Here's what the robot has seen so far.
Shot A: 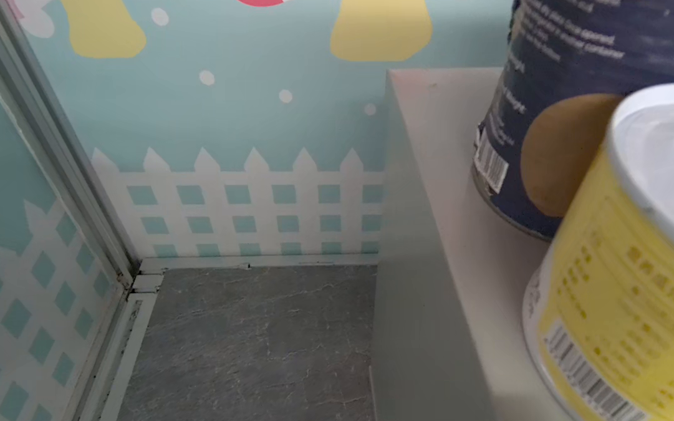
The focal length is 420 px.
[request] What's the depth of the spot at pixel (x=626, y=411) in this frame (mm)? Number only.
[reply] 92
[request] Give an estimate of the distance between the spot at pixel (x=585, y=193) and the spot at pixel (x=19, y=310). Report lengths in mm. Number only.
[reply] 541
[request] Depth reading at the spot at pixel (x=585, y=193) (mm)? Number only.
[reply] 99
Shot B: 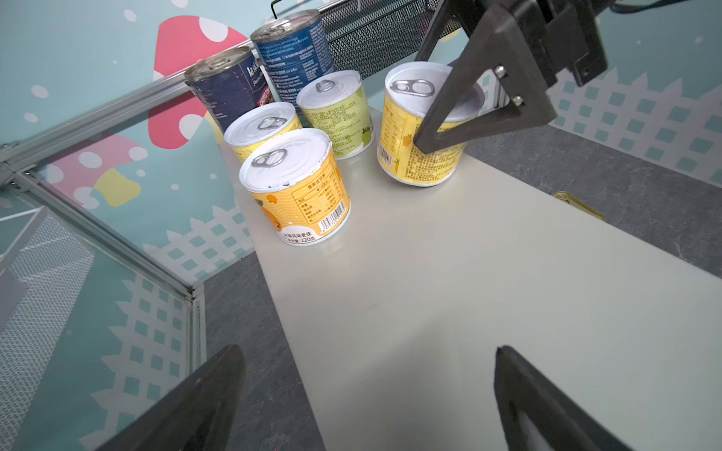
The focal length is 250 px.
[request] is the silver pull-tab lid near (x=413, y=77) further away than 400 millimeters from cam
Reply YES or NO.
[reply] NO.
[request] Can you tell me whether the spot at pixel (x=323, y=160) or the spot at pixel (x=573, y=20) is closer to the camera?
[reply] spot at pixel (x=573, y=20)
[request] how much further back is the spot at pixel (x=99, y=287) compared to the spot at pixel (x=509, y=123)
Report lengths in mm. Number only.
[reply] 356
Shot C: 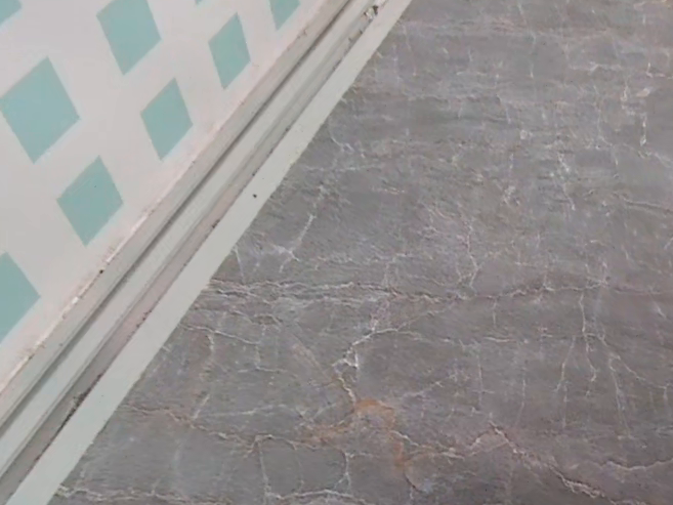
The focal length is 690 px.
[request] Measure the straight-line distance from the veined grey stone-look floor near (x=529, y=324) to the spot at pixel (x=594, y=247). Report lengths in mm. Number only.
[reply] 50
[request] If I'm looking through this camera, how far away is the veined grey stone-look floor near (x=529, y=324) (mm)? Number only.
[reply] 270
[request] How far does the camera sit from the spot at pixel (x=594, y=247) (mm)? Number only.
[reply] 289
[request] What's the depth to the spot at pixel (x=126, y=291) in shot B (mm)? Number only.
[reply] 565
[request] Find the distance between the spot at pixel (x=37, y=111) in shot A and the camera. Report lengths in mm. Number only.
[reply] 471
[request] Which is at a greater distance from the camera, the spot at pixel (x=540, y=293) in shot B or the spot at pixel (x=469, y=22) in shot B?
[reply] spot at pixel (x=469, y=22) in shot B
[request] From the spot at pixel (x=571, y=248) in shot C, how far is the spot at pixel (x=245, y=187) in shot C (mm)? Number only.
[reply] 155
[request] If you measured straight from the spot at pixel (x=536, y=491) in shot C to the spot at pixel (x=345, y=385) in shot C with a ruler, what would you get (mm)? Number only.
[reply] 82
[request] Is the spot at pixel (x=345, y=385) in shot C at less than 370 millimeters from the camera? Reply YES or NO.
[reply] YES.
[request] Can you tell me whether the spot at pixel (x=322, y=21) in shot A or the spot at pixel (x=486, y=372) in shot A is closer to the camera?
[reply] spot at pixel (x=486, y=372) in shot A
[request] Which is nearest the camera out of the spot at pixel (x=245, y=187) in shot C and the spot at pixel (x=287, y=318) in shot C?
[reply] spot at pixel (x=287, y=318) in shot C
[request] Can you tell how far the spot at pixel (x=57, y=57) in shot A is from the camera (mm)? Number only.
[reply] 467
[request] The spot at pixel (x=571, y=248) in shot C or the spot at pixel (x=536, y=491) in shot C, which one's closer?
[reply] spot at pixel (x=536, y=491) in shot C
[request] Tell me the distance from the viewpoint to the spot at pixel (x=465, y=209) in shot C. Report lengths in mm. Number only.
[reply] 314
